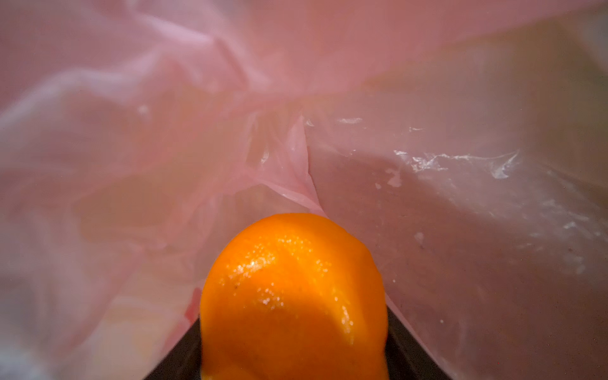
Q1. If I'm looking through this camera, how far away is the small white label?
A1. I don't see the small white label anywhere in the frame.

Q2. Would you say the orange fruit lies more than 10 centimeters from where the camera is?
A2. no

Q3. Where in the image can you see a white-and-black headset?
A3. I can't answer that: there isn't a white-and-black headset in the photo.

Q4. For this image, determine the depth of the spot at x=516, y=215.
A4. That's 13.5 centimeters.

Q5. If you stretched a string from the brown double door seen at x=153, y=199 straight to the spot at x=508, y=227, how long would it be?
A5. I don't see any brown double door in this image.

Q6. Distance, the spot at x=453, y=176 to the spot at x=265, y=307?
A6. They're about 16.0 centimeters apart.

